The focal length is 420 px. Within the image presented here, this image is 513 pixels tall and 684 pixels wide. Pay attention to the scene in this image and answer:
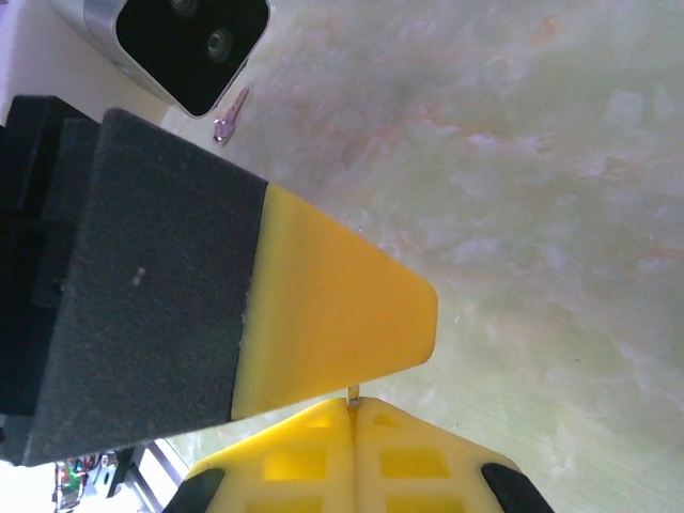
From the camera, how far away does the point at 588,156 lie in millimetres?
173

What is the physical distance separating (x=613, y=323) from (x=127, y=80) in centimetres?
18.6

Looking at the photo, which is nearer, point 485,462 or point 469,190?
point 485,462

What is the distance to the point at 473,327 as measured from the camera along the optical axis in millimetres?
189

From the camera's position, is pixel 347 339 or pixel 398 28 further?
pixel 398 28

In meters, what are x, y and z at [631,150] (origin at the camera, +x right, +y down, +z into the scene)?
(0.114, -0.043, 0.163)

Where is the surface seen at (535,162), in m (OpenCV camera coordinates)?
(0.086, -0.042, 0.186)

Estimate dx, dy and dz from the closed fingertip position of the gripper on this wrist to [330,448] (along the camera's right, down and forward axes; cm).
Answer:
(-0.4, -0.4, -2.3)

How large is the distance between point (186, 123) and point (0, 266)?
37.1cm

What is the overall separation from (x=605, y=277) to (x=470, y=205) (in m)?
0.066

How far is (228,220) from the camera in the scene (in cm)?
6.2

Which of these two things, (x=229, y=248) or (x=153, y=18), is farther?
(x=153, y=18)

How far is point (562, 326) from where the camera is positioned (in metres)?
0.166

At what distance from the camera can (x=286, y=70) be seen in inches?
12.52

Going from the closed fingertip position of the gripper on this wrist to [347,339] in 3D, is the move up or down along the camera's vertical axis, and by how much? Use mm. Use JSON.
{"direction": "up", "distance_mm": 23}

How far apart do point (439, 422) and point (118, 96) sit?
179mm

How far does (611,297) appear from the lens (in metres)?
0.158

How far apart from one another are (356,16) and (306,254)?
27.2 centimetres

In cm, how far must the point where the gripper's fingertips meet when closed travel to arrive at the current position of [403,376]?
11.8

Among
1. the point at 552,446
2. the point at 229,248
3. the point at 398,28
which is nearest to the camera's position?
the point at 229,248

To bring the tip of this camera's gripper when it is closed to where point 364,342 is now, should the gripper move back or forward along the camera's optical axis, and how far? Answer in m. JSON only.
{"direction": "back", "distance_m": 0.025}

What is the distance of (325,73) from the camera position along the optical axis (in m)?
0.289

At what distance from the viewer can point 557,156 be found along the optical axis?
0.181 meters

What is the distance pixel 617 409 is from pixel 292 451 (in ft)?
0.444

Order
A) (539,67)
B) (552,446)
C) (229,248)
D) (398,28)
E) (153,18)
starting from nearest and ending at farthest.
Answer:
1. (229,248)
2. (153,18)
3. (552,446)
4. (539,67)
5. (398,28)

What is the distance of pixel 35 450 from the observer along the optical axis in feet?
0.177

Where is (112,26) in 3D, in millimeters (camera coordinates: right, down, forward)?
(-53, -53, 94)
